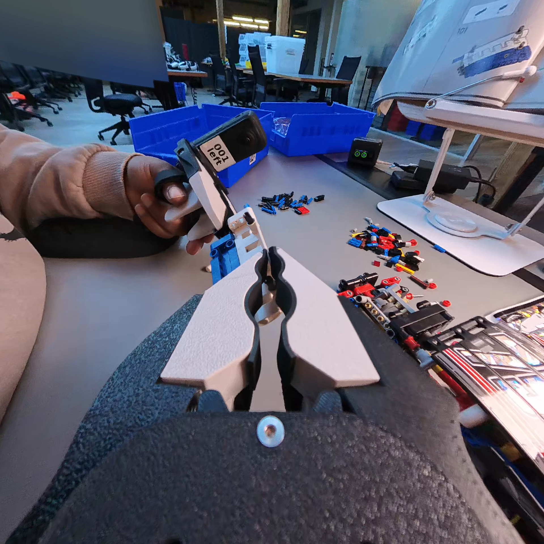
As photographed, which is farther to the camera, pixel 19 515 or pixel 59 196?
pixel 59 196

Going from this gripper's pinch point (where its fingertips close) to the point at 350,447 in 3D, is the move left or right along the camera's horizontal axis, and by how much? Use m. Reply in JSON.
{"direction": "right", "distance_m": 0.016}

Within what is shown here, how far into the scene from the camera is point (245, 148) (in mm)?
291

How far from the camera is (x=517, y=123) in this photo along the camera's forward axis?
25.9 centimetres

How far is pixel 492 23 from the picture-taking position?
266mm

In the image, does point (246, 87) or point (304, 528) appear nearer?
point (304, 528)

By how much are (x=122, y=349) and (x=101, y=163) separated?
0.223 m

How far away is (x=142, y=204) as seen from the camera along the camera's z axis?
26.2 centimetres

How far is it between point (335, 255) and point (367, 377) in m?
0.271

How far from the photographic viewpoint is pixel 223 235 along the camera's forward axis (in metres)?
0.196

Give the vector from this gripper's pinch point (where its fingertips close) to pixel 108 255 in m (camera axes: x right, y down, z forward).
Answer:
(-0.207, -0.007, 0.138)

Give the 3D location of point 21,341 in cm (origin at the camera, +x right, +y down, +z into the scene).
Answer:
(-21.5, 6.0, 19.6)

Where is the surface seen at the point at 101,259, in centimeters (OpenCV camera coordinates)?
(-21.9, -1.7, 29.3)

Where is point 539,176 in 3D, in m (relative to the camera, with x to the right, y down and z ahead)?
(3.106, -1.106, 2.655)

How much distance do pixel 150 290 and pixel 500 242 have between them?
516mm

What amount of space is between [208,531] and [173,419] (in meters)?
0.020

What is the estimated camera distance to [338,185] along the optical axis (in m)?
0.517

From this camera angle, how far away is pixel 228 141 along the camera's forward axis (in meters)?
0.283

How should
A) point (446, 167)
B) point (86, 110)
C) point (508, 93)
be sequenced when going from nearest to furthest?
point (508, 93) → point (446, 167) → point (86, 110)

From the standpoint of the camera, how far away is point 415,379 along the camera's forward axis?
6.4cm

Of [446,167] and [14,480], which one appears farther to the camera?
[446,167]

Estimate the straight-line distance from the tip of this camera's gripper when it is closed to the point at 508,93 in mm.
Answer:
355

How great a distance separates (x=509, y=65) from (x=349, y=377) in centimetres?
41.0

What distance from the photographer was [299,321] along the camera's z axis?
83mm

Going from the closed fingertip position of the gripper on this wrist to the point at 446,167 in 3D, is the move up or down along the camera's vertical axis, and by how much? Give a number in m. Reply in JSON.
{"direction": "up", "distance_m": 0.209}

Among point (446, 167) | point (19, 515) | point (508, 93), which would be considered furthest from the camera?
point (446, 167)

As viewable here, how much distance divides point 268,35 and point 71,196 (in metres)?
5.142
